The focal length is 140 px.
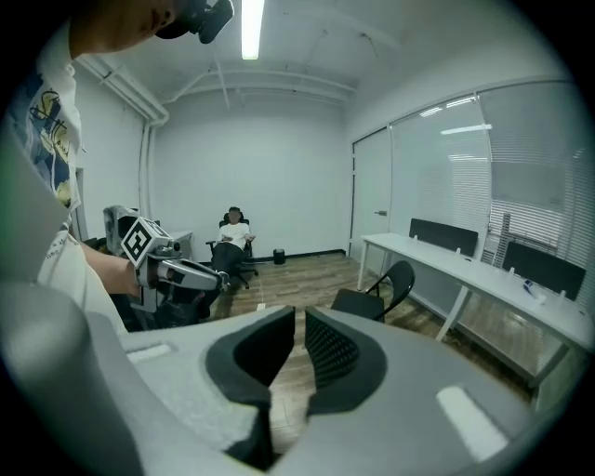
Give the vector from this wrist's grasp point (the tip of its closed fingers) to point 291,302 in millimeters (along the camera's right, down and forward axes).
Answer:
(-89, 717, 1482)

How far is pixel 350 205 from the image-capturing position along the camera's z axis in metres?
2.711

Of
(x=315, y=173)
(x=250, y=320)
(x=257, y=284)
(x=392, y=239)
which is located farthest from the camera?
(x=315, y=173)

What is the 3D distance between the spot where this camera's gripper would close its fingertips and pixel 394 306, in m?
0.812

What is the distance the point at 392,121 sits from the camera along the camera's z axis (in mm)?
1405

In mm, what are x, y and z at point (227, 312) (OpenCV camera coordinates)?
(-796, 826, 1348)

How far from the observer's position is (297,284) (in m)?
1.953

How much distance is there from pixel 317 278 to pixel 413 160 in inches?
82.45

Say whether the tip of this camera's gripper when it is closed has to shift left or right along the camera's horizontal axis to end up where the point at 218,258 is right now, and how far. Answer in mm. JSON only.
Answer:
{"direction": "left", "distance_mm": 838}

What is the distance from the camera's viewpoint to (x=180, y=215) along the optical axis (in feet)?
6.837

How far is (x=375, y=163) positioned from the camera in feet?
6.428

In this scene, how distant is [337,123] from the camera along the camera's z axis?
243.8 centimetres

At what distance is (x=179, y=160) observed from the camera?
6.149 feet

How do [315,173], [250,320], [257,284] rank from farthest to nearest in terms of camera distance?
[315,173] → [257,284] → [250,320]

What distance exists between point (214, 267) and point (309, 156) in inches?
95.43

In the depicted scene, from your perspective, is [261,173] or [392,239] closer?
[392,239]

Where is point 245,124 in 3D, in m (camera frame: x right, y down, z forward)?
(-0.965, -2.057, 2.036)

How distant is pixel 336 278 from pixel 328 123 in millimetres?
3006

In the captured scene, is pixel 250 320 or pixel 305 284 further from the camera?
pixel 305 284

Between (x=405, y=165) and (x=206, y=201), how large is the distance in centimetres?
309.8

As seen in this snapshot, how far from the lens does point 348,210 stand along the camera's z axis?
9.118 feet

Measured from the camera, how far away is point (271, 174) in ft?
7.752

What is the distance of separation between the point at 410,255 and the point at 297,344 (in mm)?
1223

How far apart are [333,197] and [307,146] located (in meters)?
1.123

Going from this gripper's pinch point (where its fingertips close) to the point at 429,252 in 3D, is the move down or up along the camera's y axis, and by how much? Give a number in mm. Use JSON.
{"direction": "down", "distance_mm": 79}

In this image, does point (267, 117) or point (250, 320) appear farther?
point (267, 117)

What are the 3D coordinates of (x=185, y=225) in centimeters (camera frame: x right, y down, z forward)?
(-206.9, -23.0, 214.1)
